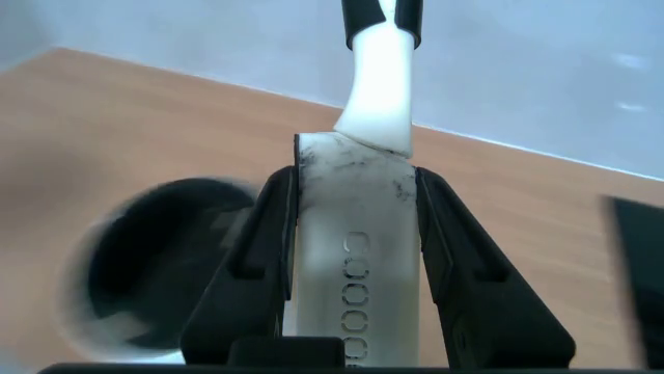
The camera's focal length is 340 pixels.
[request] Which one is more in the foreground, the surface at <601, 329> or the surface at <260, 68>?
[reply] surface at <601, 329>
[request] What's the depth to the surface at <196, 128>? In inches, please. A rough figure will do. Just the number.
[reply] 29
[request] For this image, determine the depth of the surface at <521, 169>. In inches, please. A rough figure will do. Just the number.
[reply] 24
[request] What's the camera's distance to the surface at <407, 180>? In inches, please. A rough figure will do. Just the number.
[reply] 5
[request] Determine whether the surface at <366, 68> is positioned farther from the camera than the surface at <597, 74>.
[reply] No
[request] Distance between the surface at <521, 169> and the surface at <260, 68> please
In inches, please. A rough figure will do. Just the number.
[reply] 22
